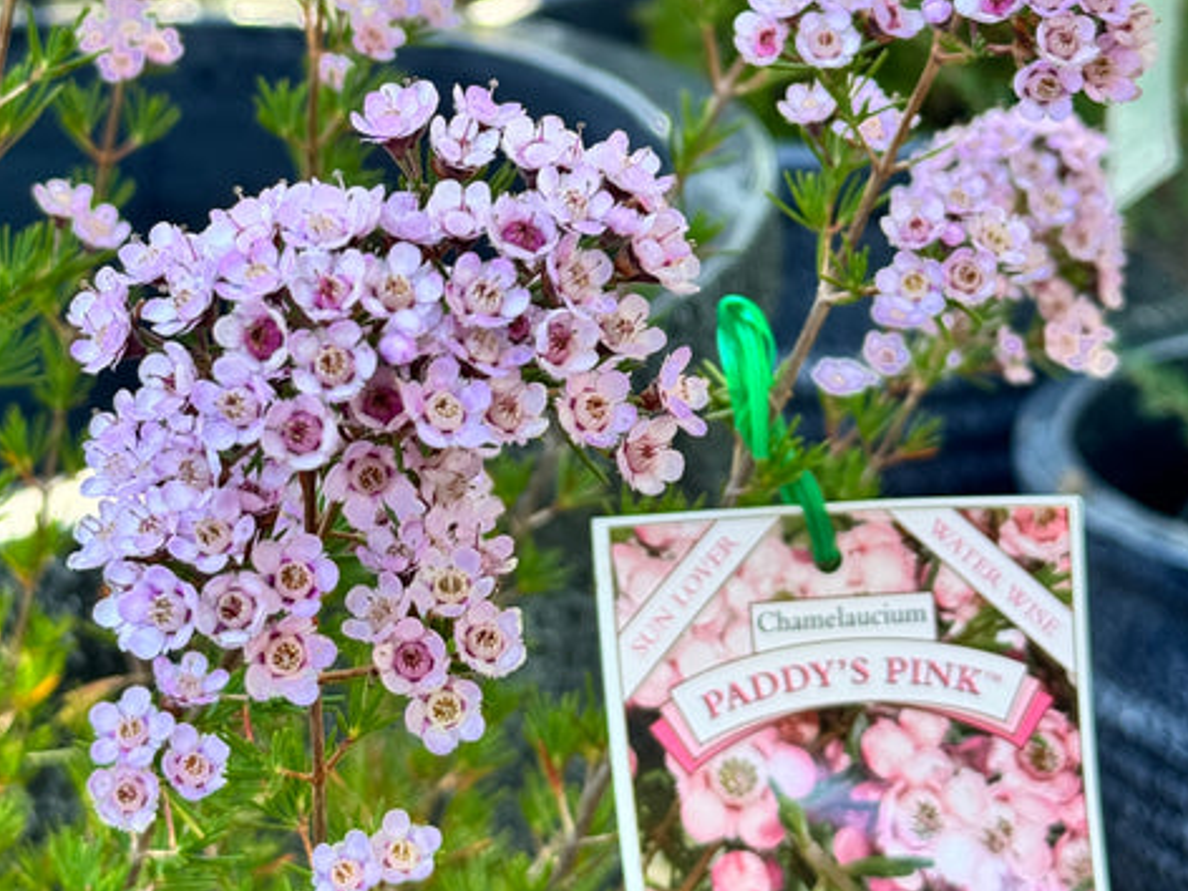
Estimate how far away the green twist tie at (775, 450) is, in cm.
59.4
